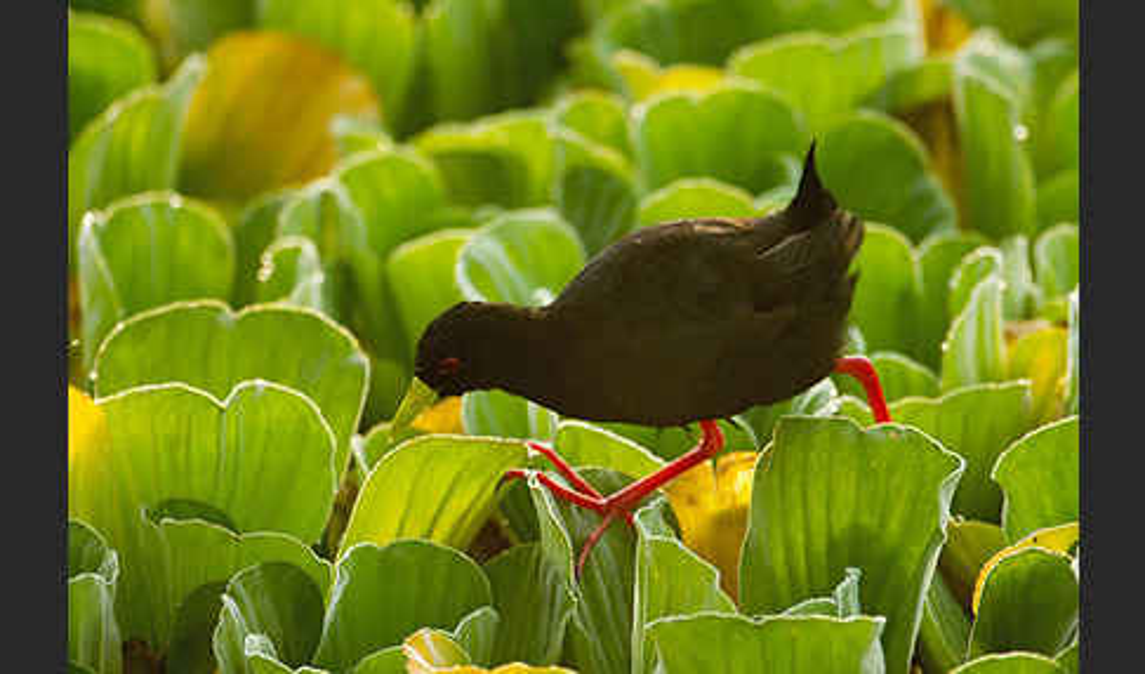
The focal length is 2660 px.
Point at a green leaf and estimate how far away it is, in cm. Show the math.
Location: (241, 357)
Edges: (109, 338), (368, 375)
Size in the image = √((368 - 109)² + (375 - 338)²) = 262 px
True size ≈ 9.5 cm
Distance = focal length · true size / size in the image = 2660 · 9.5 / 262 = 96.5 cm
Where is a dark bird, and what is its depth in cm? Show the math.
Location: (667, 331)
Edges: (394, 420), (856, 279)
Size in the image = √((856 - 394)² + (420 - 279)²) = 483 px
True size ≈ 15.5 cm
Distance = focal length · true size / size in the image = 2660 · 15.5 / 483 = 85.4 cm
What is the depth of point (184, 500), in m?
0.904
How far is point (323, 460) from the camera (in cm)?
90.7
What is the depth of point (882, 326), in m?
1.067
